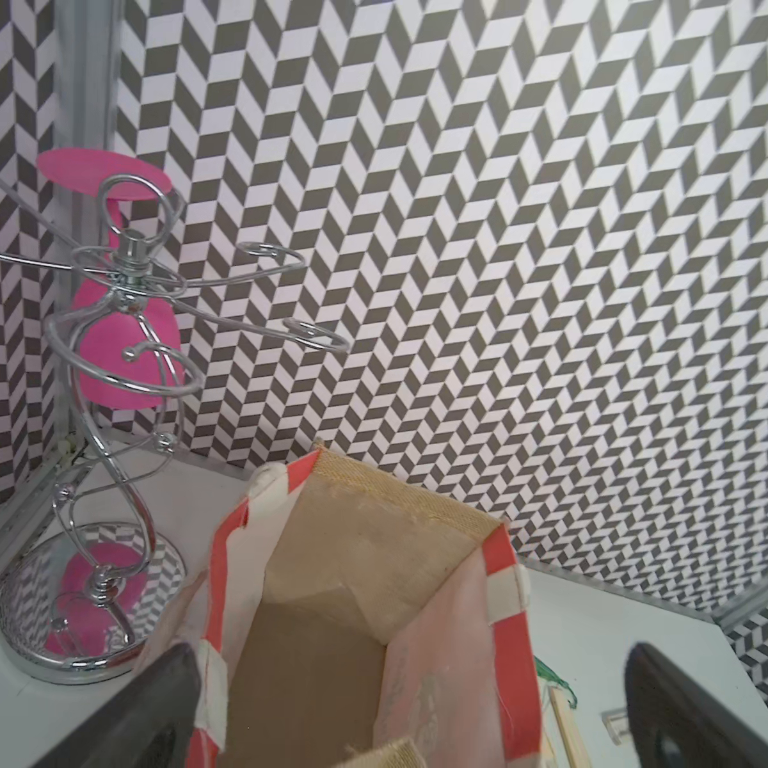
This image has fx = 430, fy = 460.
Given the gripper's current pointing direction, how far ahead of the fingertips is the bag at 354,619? 275 mm
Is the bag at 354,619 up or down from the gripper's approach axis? Down
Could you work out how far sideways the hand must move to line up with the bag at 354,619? Left: 43 mm
